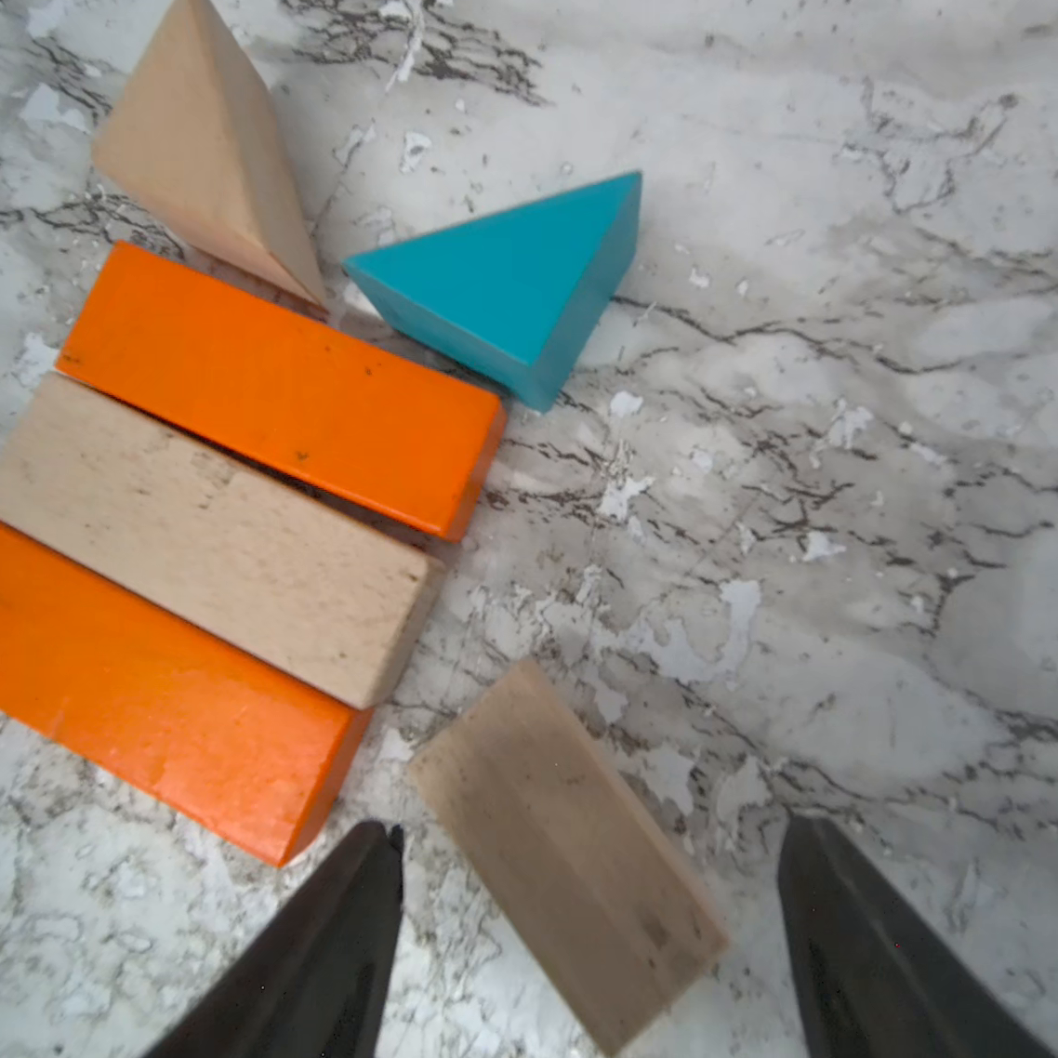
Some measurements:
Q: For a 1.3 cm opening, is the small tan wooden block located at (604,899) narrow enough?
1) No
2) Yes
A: 1
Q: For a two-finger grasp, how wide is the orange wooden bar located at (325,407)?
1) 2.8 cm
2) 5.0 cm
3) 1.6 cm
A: 1
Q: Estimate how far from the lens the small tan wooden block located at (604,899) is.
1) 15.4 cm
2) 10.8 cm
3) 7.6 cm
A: 2
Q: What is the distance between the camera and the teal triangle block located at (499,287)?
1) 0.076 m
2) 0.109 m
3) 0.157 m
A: 2
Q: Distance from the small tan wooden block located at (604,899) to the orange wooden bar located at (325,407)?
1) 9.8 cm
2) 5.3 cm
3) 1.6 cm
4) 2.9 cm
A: 1
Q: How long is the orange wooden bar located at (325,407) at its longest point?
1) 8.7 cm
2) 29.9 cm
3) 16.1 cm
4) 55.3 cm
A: 1
